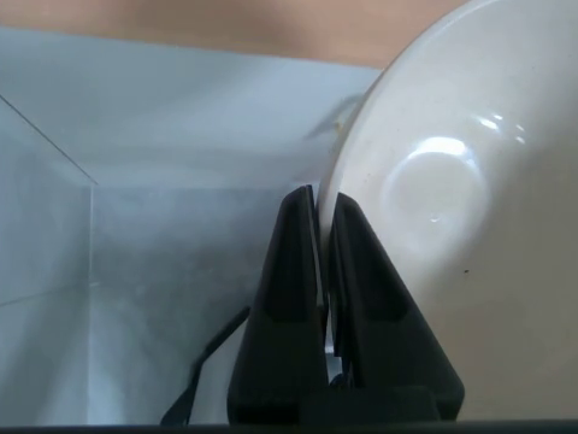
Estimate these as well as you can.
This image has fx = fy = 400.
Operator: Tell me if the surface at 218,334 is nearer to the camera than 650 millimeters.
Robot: no
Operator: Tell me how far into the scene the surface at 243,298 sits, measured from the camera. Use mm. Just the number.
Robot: 938
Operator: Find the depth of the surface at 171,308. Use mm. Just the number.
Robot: 895
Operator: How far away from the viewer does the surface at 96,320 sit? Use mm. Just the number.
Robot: 853
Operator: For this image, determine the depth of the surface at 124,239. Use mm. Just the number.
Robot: 857
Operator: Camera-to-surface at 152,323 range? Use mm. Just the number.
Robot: 885
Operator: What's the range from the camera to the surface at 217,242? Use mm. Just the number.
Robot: 914
